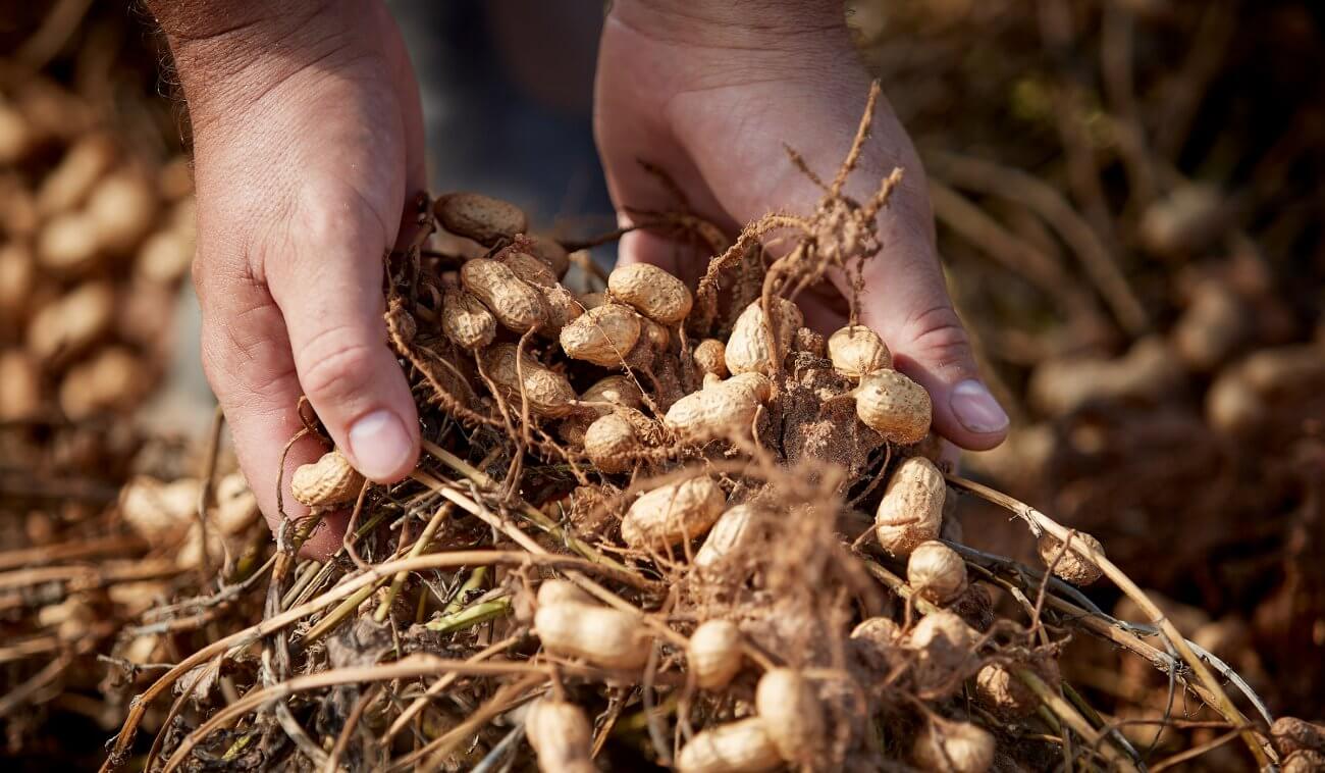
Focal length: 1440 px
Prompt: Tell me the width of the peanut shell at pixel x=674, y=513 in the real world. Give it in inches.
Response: 0.6

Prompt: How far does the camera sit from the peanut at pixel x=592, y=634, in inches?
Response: 13.8

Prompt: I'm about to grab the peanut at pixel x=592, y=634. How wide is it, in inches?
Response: 0.5

